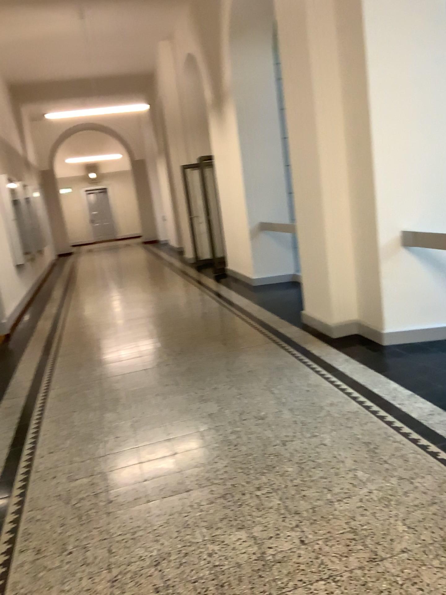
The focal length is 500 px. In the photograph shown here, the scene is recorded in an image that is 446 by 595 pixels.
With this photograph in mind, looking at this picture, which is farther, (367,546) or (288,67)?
(288,67)

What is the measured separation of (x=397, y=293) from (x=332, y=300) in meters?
0.67

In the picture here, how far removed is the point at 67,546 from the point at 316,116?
12.1 feet

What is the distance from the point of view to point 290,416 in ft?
10.5

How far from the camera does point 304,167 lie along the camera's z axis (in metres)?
4.62

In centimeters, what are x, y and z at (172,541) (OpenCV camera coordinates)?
(-23, 107, 216)

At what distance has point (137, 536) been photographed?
2.22 meters

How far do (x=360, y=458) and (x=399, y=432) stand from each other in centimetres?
34

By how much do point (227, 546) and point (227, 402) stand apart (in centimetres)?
147

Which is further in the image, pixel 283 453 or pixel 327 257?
pixel 327 257

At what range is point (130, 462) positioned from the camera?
2.88 m

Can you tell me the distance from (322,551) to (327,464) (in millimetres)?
622

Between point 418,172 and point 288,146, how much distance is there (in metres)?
1.41

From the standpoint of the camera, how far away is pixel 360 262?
4418mm

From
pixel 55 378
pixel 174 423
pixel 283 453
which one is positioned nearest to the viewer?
pixel 283 453

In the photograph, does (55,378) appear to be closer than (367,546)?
No

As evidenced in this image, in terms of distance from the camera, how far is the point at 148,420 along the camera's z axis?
134 inches

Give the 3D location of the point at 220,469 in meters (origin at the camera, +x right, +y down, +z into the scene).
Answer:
(-0.02, 0.93, 2.68)

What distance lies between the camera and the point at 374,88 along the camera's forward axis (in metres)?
3.87

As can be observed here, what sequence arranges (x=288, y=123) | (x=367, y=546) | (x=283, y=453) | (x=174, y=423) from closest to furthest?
(x=367, y=546) → (x=283, y=453) → (x=174, y=423) → (x=288, y=123)

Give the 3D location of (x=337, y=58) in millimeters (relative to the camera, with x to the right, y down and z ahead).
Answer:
(948, -1994, 4180)

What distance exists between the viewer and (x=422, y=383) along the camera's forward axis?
3.34 meters

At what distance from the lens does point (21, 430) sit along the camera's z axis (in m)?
3.50
